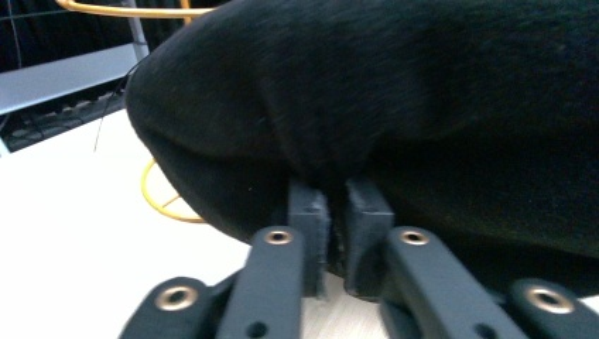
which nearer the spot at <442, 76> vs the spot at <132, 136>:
spot at <442, 76>
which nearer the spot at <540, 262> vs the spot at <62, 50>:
spot at <540, 262>
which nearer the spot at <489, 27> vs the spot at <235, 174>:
spot at <489, 27>
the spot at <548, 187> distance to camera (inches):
3.8
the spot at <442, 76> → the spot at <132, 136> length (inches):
16.8
